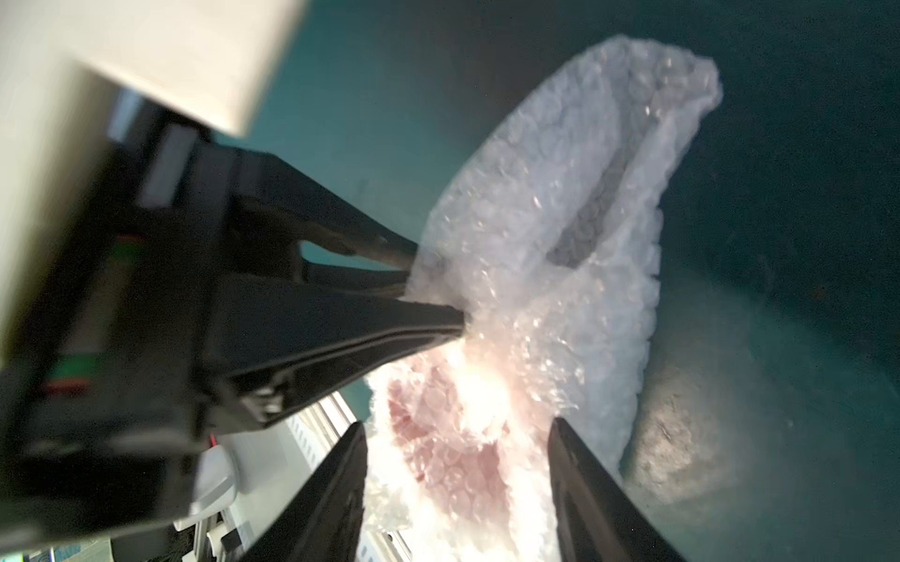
How far back from the lens is the bubble wrap seen at (x=507, y=377)? I'd estimate 119 mm.
What planar move lines the claw up with the bubble wrap seen at (x=507, y=377), no forward motion? The move is 22 mm right and 1 mm up.
